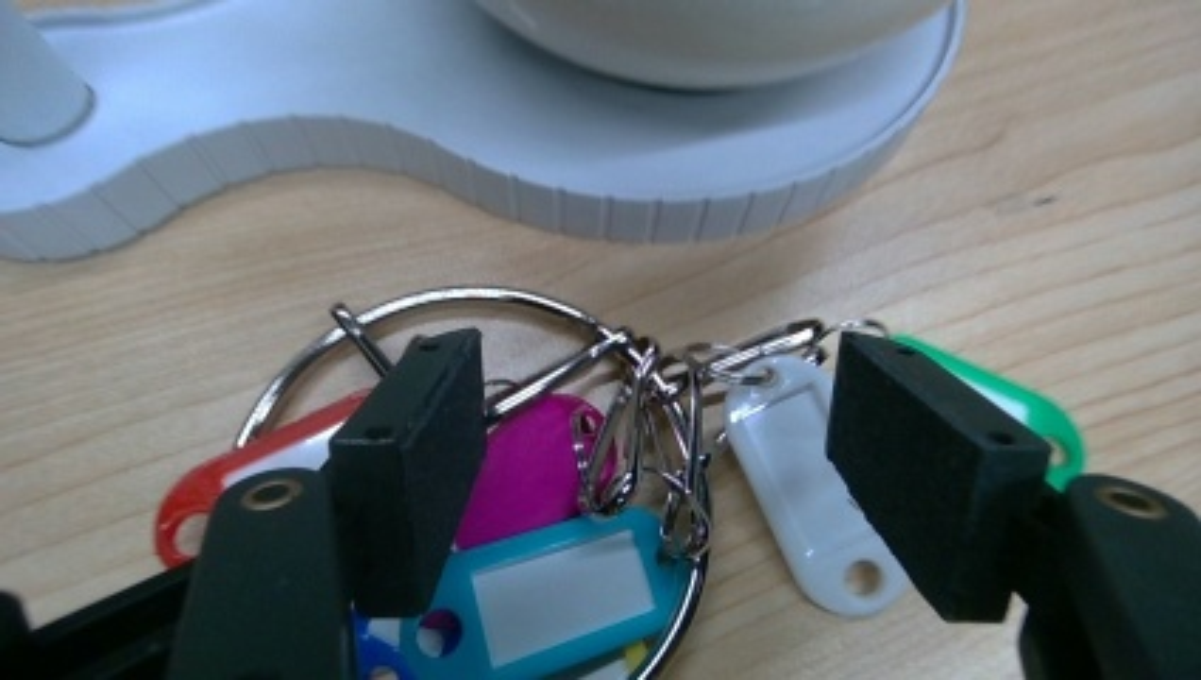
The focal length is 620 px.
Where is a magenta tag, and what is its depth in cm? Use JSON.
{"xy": [528, 483], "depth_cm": 10.7}
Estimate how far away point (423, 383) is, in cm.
7.5
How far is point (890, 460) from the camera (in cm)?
7.8
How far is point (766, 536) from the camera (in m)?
0.114
